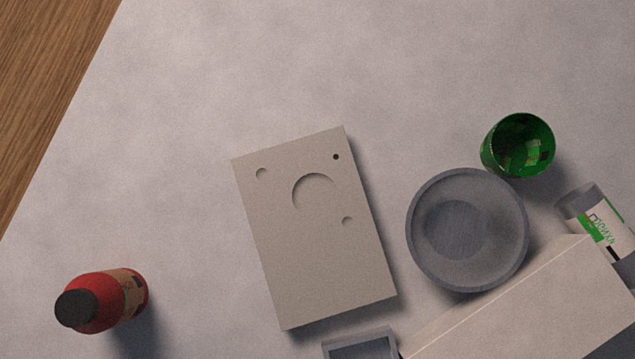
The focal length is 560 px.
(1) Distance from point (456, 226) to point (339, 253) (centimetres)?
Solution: 12.1
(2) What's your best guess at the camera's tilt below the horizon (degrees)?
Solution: 84
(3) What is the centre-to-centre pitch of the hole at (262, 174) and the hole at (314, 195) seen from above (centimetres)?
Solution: 5.4
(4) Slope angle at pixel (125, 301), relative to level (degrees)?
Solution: 90
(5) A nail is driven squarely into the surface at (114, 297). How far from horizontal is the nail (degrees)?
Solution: 30
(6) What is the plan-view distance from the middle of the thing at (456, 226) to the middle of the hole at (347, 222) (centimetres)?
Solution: 10.9
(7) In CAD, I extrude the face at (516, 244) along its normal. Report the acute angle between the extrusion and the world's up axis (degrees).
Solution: 70
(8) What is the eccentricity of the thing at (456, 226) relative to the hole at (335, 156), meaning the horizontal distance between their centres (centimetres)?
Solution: 13.8
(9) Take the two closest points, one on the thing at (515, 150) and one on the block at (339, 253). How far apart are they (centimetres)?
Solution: 11.9
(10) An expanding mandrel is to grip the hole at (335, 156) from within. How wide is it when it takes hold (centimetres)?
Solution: 0.6
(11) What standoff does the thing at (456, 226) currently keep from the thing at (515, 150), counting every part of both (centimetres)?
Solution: 0.5
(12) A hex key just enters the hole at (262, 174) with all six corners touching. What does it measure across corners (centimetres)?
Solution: 1.2
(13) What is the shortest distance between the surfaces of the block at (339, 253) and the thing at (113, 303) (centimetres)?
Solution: 11.5
